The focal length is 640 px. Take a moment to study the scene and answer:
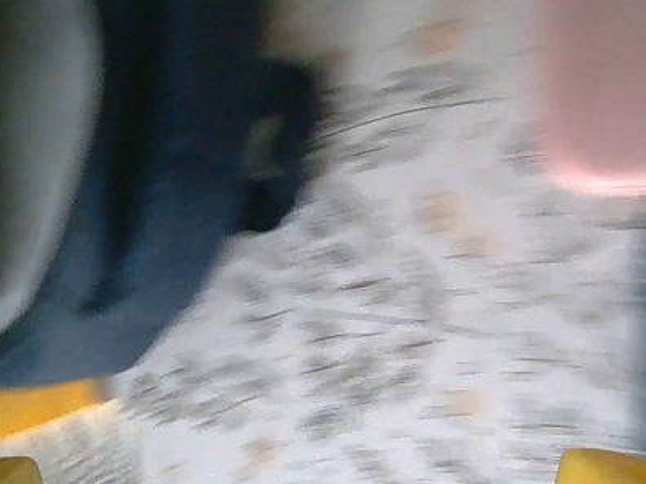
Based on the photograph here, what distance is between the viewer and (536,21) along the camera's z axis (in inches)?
8.24

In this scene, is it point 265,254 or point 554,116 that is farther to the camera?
point 265,254

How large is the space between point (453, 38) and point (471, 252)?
76 millimetres

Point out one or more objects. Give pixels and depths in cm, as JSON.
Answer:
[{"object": "floral tabletop", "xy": [417, 341], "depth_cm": 23.3}]

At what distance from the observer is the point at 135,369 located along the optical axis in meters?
0.32

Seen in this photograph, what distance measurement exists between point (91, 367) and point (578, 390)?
19.7 cm

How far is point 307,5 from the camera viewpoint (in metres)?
0.26

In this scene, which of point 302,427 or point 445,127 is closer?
point 445,127

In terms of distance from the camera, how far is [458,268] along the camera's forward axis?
0.23 metres

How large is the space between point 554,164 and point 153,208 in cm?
12.7

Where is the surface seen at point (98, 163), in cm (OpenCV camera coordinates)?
(-7.7, -2.7, 21.2)

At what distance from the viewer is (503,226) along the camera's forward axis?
215 millimetres

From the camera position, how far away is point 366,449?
246mm

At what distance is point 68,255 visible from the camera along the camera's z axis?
225 millimetres

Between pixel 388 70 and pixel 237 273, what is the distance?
109mm

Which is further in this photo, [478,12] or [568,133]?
[478,12]

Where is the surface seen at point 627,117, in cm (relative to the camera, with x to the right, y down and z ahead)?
(7.8, -3.2, 16.6)

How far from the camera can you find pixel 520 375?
21.3cm
